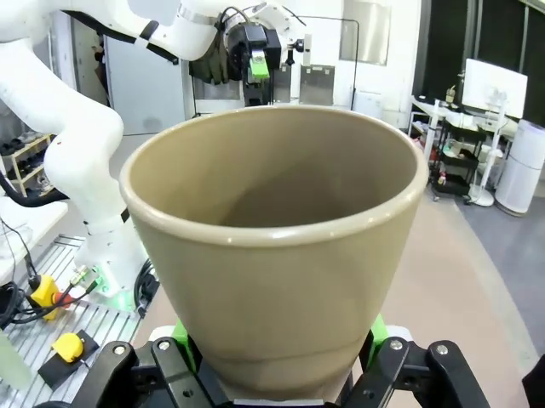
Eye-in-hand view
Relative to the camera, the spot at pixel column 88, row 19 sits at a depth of 0.5 metres.
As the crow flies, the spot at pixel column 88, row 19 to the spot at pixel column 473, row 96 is 2.7 metres.
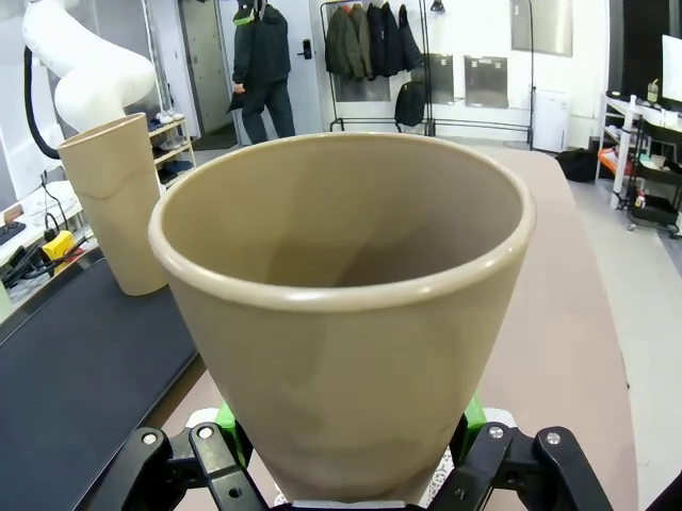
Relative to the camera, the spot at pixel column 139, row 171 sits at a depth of 0.3 metres.
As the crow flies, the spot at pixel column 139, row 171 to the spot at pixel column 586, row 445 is 0.4 metres.
